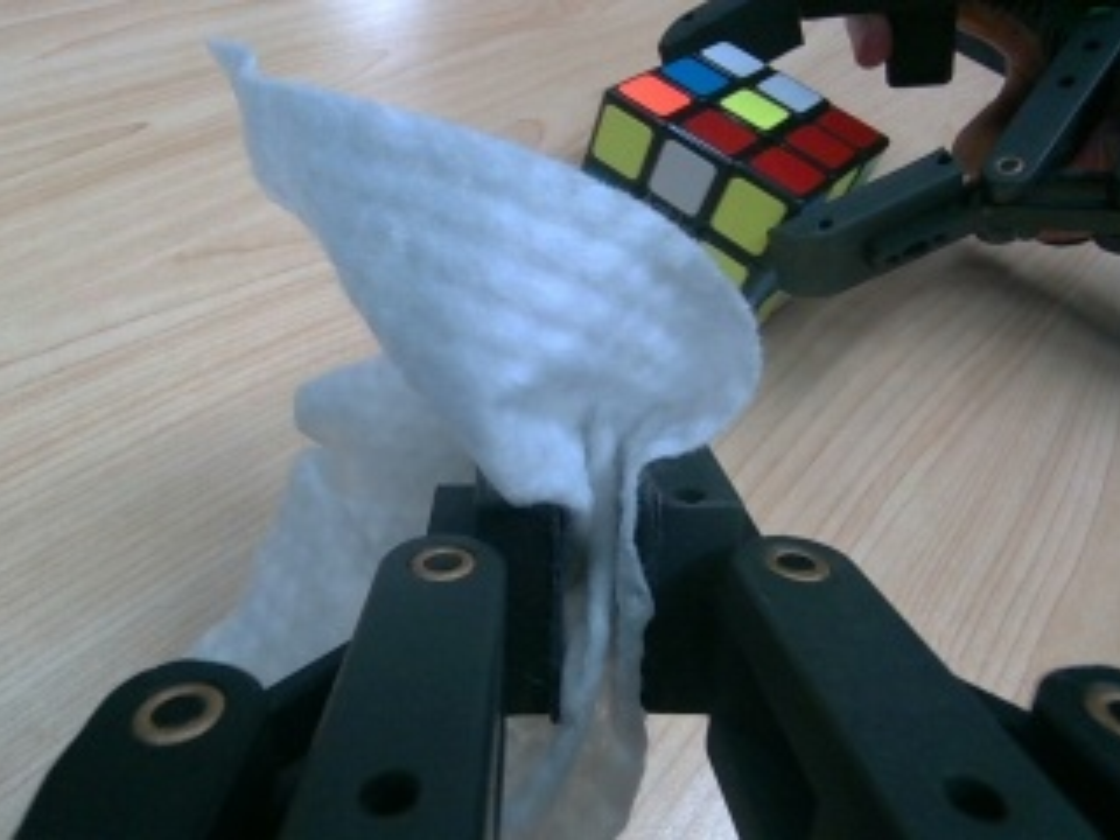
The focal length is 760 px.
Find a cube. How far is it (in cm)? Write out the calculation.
Position in the image: (722, 141)
Edges: (618, 87), (800, 211)
Apparent size = √((800 - 618)² + (211 - 87)²) = 220 px
Physical size ≈ 5.3 cm
Distance = focal length × physical size / apparent size = 760 × 5.3 / 220 = 18.3 cm
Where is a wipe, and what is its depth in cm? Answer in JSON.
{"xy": [561, 323], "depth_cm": 8.4}
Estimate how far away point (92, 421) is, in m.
0.16
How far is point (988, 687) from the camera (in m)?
0.17
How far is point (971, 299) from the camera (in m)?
0.26
